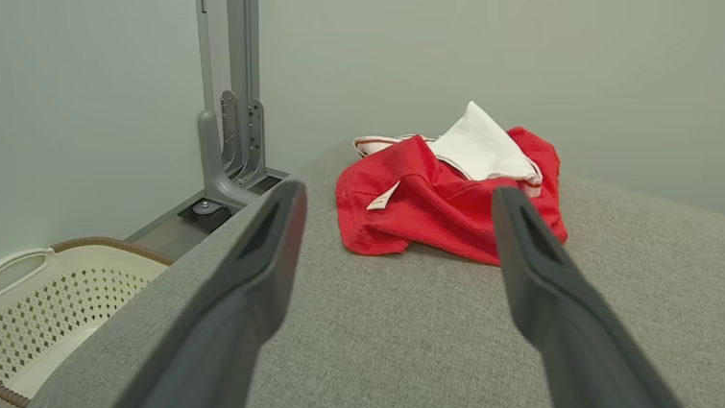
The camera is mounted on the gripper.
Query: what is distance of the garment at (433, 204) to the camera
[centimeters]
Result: 36.0 cm
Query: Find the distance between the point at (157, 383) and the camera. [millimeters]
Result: 66 mm
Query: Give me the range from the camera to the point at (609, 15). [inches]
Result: 24.2 in
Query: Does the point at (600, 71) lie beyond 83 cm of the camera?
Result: No
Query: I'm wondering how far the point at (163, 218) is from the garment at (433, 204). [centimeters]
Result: 63.7 cm
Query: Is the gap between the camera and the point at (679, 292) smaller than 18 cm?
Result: No
